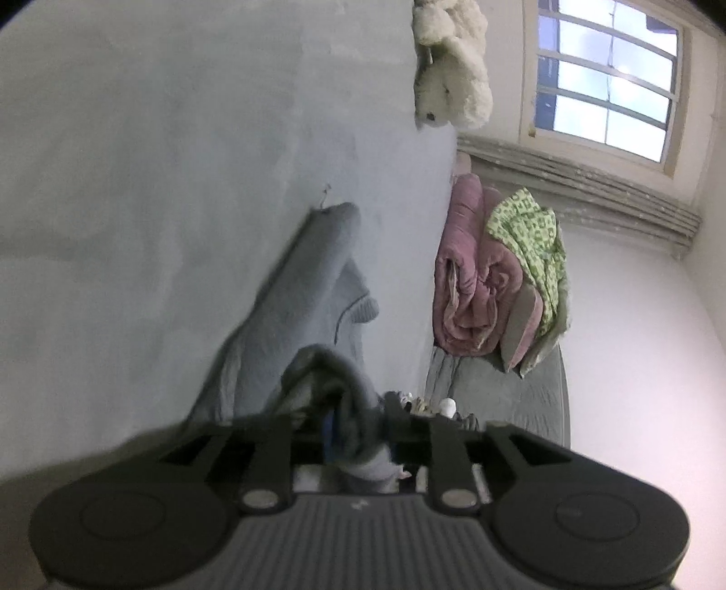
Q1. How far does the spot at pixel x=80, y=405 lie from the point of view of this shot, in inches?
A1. 2.5 in, roughly.

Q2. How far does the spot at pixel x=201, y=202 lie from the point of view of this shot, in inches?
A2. 3.9 in, roughly.

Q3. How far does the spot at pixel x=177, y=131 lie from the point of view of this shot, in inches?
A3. 3.1 in, roughly.

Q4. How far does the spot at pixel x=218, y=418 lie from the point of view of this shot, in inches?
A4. 4.6 in, roughly.

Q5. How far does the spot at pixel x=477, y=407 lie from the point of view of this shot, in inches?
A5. 46.0 in, roughly.

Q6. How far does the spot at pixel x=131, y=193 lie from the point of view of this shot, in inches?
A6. 2.8 in, roughly.

